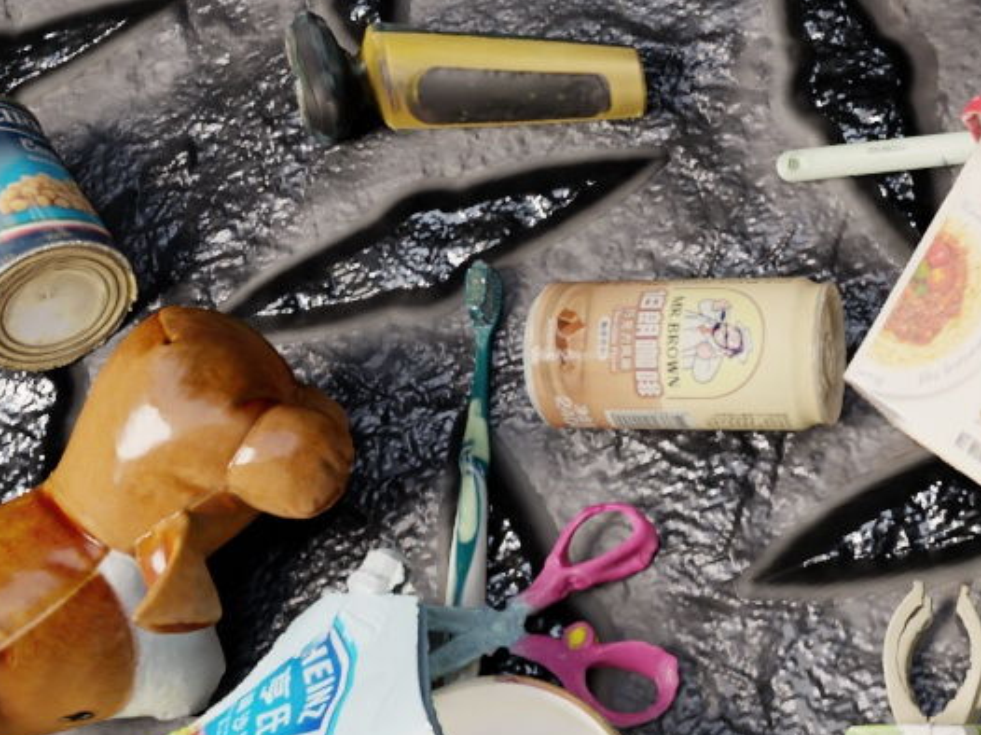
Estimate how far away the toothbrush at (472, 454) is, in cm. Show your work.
Edge pixels: (485, 261), (464, 607)
Actual size parallel to the image plane ≈ 13.8 cm
Apparent size = √((485 − 464)² + (607 − 261)²) = 347 px
Focal length ≈ 1710 px
Depth = focal length × actual size ÷ apparent size = 1710 × 13.8 ÷ 347 = 68.0 cm
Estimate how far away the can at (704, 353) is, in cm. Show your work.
Edge pixels: (523, 353), (846, 353)
Actual size parallel to the image plane ≈ 12.4 cm
Apparent size = 846 − 523 = 323 px
Depth = focal length × actual size ÷ apparent size = 1710 × 12.4 ÷ 323 = 65.6 cm
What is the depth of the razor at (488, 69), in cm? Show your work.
Edge pixels: (292, 71), (646, 110)
Actual size parallel to the image plane ≈ 15.7 cm
Apparent size = √((646 − 292)² + (110 − 71)²) = 356 px
Depth = focal length × actual size ÷ apparent size = 1710 × 15.7 ÷ 356 = 75.4 cm
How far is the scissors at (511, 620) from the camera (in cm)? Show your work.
Edge pixels: (423, 660), (676, 660)
Actual size parallel to the image plane ≈ 9.5 cm
Apparent size = 676 − 423 = 253 px
Depth = focal length × actual size ÷ apparent size = 1710 × 9.5 ÷ 253 = 64.2 cm
